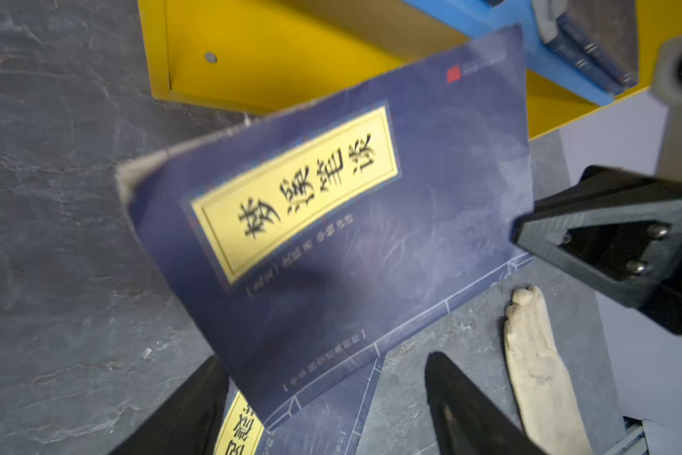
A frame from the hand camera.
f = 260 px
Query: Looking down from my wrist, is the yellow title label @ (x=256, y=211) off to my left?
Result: yes
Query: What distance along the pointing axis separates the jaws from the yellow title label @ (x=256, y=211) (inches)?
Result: 0.8
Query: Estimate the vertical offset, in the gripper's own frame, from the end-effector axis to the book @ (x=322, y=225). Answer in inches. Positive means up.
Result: 1.5
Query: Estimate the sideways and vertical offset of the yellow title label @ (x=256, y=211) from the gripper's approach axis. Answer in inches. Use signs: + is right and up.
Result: [-0.9, 2.1]
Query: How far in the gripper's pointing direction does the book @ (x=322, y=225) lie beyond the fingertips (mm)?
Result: 36
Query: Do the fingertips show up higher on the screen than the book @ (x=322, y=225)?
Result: no
